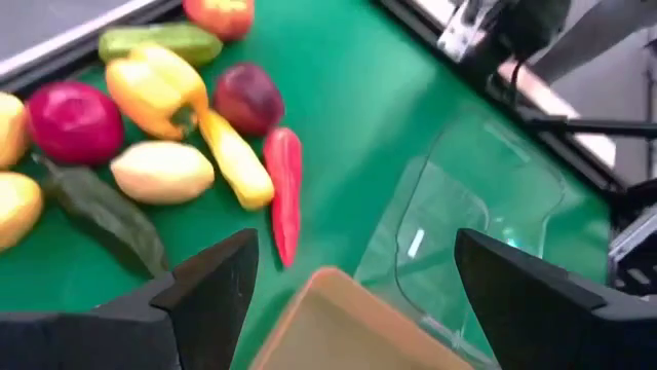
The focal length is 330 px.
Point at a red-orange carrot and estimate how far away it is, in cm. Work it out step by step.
Location: (285, 190)
Opposite edges: (282, 127), (282, 264)
Size in pixels = 264 - 127 = 137 px
Real size ~ 14.6 cm
Distance = focal length * real size / size in pixels = 330 * 14.6 / 137 = 35.2 cm
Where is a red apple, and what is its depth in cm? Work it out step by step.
Location: (75, 117)
Opposite edges: (75, 81), (75, 163)
Size in pixels = 163 - 81 = 82 px
Real size ~ 7.0 cm
Distance = focal length * real size / size in pixels = 330 * 7.0 / 82 = 28.2 cm
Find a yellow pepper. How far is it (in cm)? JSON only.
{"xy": [154, 87], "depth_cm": 29.1}
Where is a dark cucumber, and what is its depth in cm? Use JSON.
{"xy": [103, 210], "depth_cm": 27.1}
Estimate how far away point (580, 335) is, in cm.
6.1
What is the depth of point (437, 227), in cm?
43.6
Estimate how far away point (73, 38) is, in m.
0.334
